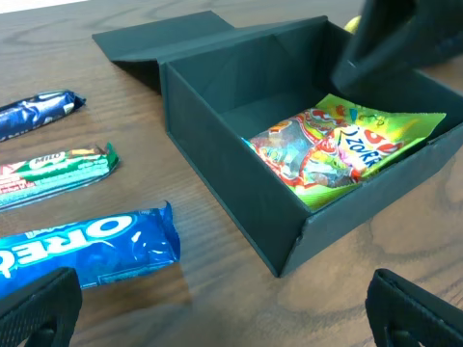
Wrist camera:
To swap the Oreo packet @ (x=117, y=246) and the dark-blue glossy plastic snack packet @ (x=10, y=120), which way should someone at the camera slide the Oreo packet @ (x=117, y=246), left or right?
left
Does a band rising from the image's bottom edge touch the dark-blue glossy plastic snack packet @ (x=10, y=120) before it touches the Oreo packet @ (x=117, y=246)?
no
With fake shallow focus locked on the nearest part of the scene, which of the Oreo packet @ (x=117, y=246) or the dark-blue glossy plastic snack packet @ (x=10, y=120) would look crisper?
the Oreo packet
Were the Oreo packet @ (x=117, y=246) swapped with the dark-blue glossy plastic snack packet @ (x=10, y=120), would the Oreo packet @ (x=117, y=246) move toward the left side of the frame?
yes
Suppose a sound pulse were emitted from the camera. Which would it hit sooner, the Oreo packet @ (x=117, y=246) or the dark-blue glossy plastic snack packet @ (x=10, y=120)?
the Oreo packet
